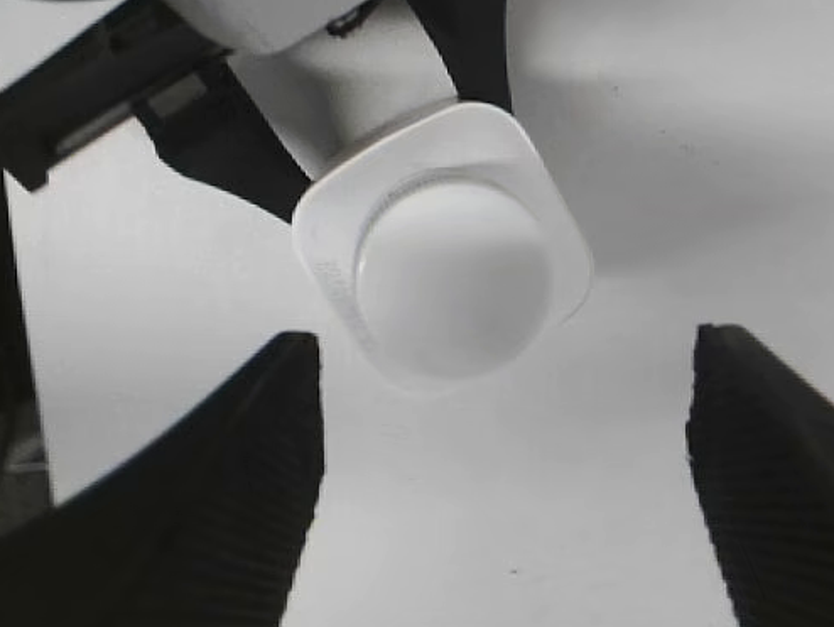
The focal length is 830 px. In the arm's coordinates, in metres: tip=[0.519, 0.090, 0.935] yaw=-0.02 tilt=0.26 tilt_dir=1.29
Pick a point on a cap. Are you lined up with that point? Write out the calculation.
Cap: pixel (453, 271)
Going straight down, the gripper lands at: (493, 314)
Offset right in the image ≈ -0.008 m
Offset up in the image ≈ 0.009 m
Image right, in the arm's axes = (cos(yaw), sin(yaw)) = (cos(-0.02), sin(-0.02)) = (1.000, -0.020)
Image up, in the arm's axes = (-sin(yaw), cos(yaw)) = (0.020, 1.000)
Move = offset right × image right + offset up × image up = -0.008 × (1.000, -0.020) + 0.009 × (0.020, 1.000) = (-0.008, 0.009) m
Target = tip + move = (0.519, 0.090) + (-0.008, 0.009) = (0.511, 0.099) m
Length of the move = √((-0.008)² + 0.009²) = 0.012 m
Lined up (within 0.02 m)? 0.012 < 0.02, so yes
